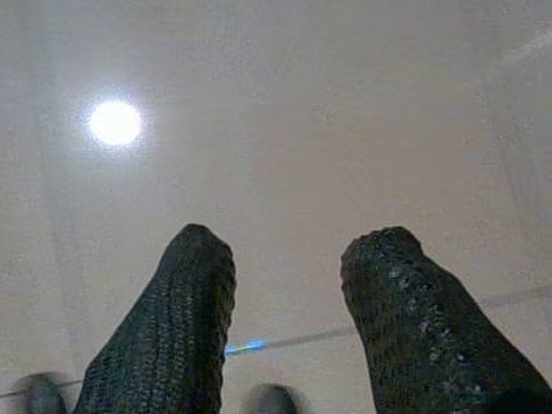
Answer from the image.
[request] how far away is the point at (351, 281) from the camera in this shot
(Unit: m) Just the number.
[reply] 0.096
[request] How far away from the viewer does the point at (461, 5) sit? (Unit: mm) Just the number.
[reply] 710
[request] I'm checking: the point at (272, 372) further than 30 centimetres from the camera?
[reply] Yes.
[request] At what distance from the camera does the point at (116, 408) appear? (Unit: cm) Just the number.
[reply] 5.9
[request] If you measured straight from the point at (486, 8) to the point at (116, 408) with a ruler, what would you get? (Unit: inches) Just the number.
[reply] 30.1
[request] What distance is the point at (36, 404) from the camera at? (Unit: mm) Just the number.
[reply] 526
